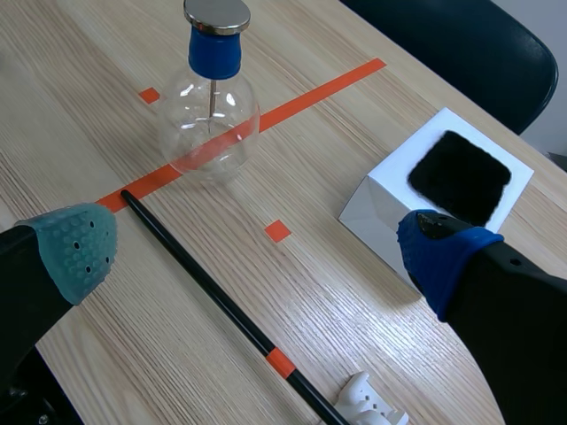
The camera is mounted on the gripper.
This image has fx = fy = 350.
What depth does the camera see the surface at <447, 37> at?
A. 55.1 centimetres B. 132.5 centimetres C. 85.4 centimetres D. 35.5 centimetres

A

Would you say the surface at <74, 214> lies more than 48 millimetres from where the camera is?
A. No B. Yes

B

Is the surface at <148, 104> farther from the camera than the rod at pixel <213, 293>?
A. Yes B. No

A

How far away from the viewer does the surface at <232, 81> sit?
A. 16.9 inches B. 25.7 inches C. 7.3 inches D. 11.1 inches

D

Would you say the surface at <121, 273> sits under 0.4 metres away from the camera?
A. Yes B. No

A

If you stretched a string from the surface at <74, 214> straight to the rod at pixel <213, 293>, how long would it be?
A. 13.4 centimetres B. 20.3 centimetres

B

